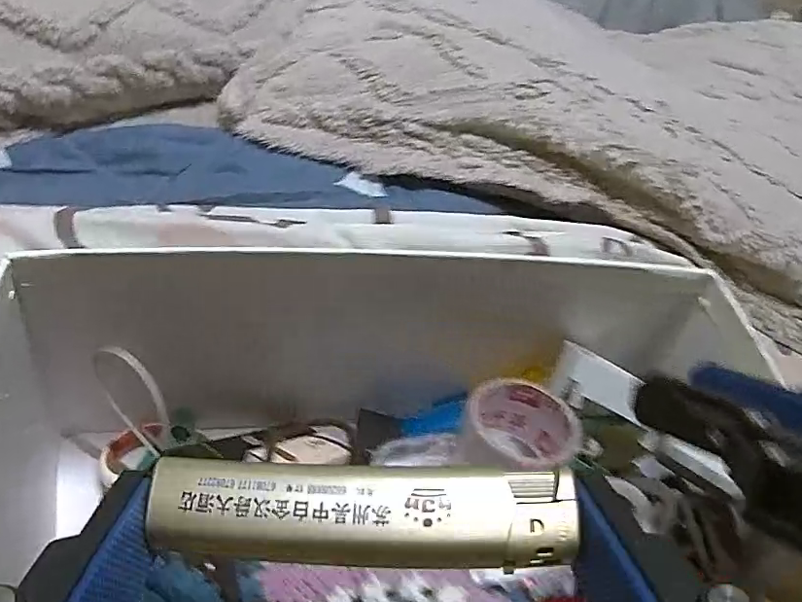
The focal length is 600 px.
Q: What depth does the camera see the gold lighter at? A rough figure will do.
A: 10 cm
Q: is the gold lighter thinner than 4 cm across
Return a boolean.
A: True
